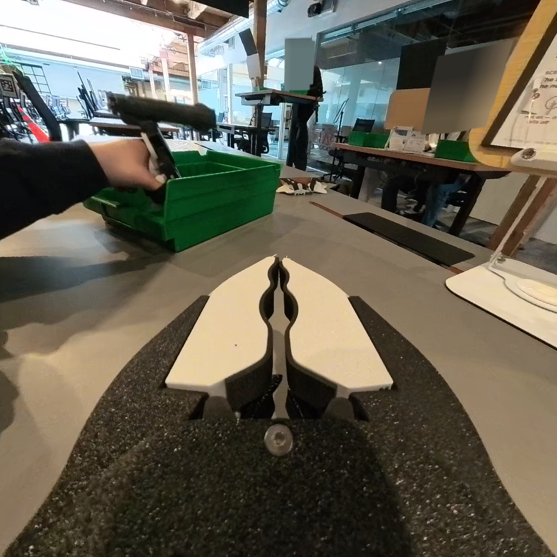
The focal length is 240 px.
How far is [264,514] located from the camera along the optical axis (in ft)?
0.129

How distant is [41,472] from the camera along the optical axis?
129 millimetres

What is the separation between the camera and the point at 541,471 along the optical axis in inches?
5.88

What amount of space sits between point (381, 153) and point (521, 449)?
1946 mm

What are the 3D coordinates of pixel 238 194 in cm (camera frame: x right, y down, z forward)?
(-6.7, -14.6, 40.2)

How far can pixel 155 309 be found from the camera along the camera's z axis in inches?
9.55

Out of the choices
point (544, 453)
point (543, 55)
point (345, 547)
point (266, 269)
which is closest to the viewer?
point (345, 547)

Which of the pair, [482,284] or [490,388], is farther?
[482,284]

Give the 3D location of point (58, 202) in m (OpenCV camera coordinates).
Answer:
(-0.253, -0.089, 0.271)

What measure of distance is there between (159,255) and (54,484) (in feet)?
0.842

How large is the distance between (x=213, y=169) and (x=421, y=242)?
489 mm

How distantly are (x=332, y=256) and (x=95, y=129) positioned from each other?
3276 mm

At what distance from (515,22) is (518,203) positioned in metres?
2.918

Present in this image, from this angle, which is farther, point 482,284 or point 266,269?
point 482,284

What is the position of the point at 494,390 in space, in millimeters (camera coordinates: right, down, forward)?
(180, 93, 196)

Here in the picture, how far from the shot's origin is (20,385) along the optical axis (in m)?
0.167

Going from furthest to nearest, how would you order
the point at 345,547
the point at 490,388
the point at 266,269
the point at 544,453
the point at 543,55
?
the point at 543,55, the point at 490,388, the point at 544,453, the point at 266,269, the point at 345,547

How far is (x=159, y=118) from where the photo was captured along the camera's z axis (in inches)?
12.48

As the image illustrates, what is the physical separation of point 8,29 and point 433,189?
7.698 metres

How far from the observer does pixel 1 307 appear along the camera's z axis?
0.227 m

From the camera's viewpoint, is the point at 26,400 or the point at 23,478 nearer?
the point at 23,478

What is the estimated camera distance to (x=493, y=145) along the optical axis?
302 mm

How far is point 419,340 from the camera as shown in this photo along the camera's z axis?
238mm
